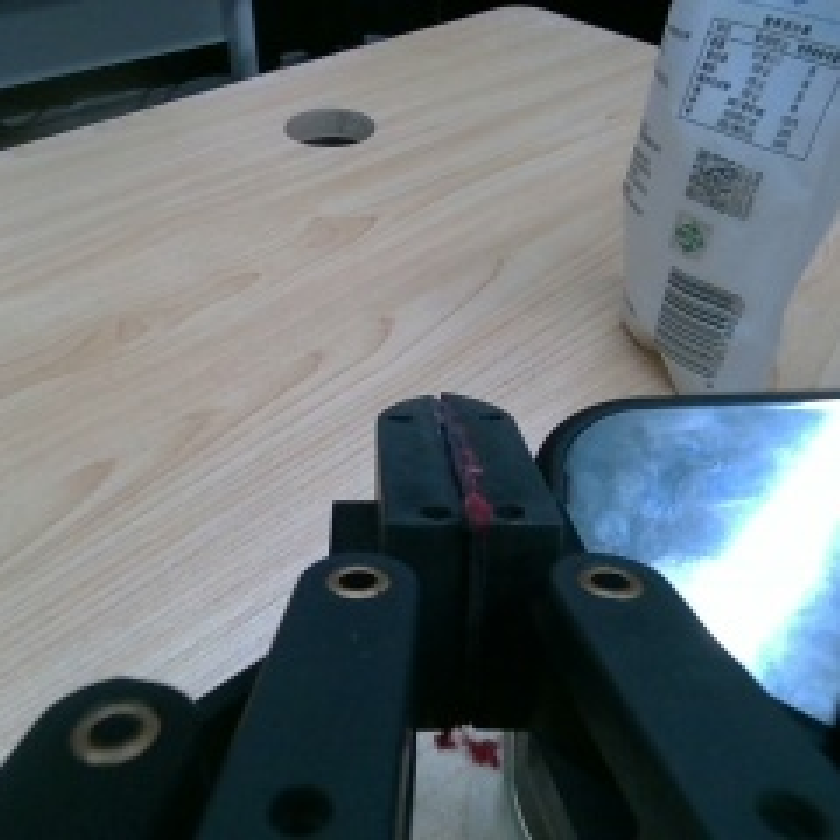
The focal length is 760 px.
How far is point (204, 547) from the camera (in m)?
0.219
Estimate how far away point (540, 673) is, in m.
0.078
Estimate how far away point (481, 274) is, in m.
0.317
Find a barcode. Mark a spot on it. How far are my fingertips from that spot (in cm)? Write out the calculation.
Where the fingertips would meet: at (429, 471), depth ~ 11.4 cm
Barcode: at (701, 309), depth ~ 24.1 cm
Ahead = object depth - fingertip depth = 24.1 - 11.4 = 12.7 cm
Right of the fingertips ~ 9.7 cm
Down from the fingertips ~ -4.3 cm
Distance = sqrt(ahead**2 + right**2 + down**2) = sqrt(12.7**2 + 9.7**2 + (-4.3)**2) = 16.5 cm
